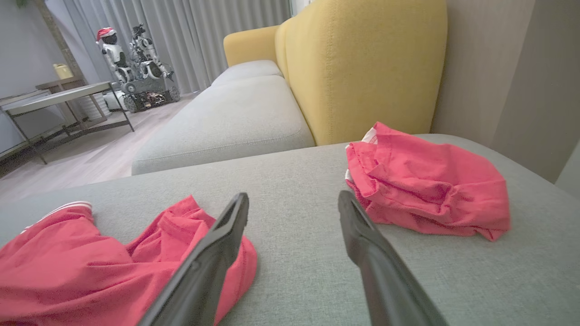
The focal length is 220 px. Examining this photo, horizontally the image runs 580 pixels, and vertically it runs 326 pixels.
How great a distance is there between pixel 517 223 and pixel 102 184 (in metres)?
0.698

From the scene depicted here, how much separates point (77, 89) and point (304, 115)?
7.551 feet

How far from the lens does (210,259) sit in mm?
73

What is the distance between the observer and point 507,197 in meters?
0.215

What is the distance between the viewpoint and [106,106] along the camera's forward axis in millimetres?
3004

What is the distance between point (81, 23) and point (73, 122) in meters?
1.725

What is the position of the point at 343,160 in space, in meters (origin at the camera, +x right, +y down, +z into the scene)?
(0.093, -0.036, 0.388)

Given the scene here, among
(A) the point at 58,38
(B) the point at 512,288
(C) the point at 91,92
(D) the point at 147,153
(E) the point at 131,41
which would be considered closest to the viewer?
(B) the point at 512,288

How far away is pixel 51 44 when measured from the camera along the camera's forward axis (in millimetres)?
2491

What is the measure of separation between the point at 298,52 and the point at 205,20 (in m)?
3.162

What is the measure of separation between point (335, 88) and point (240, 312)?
0.505 m

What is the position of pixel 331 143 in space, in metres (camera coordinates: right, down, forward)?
(0.115, -0.107, 0.621)

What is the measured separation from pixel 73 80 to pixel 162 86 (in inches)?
37.51

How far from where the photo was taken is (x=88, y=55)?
309.9 cm

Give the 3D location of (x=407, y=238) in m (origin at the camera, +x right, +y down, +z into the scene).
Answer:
(0.125, 0.061, 0.236)

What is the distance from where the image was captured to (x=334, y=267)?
21.9 cm

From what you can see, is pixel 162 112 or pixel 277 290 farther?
pixel 162 112

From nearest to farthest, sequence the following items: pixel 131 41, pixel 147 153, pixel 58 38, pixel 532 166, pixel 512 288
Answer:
pixel 512 288, pixel 532 166, pixel 147 153, pixel 58 38, pixel 131 41

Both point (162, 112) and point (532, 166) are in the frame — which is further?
point (162, 112)

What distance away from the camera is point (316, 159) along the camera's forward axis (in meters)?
0.410

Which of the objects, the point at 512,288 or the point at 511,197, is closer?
the point at 512,288

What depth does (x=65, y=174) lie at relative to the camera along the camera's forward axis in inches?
59.39

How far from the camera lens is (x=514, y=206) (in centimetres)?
26.0
